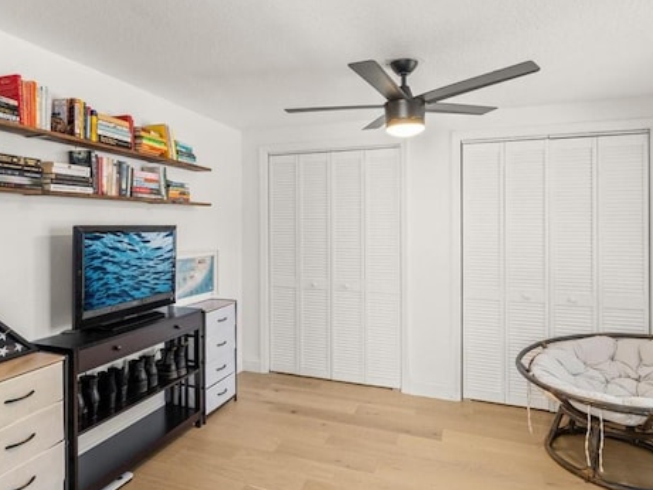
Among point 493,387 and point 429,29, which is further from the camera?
point 493,387

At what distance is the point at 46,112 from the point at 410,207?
2925 millimetres

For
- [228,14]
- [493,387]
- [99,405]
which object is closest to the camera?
[228,14]

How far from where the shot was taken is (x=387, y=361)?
4.17 meters

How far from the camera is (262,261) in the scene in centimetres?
447

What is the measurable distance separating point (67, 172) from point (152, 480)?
188cm

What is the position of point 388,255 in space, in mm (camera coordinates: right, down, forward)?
(580, 99, 4139)

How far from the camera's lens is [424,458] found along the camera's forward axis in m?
2.93

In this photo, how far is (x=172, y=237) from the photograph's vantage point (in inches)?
125

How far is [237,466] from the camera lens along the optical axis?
2751 millimetres

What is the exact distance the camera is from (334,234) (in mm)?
4286

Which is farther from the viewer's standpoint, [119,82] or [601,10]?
[119,82]

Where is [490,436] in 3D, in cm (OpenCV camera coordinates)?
(119, 140, 325)

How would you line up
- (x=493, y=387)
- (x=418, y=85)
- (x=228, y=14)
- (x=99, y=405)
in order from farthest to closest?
(x=493, y=387) → (x=418, y=85) → (x=99, y=405) → (x=228, y=14)

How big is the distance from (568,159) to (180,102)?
322cm

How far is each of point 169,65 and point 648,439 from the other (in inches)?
145

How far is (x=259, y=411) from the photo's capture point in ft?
11.7

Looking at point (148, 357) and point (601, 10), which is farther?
point (148, 357)

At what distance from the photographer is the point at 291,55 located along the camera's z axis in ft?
8.35

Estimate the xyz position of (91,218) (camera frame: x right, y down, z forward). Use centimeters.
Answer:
(-151, -17, 269)

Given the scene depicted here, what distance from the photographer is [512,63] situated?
274 centimetres

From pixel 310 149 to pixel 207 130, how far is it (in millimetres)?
1013

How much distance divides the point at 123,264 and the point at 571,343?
11.1 ft
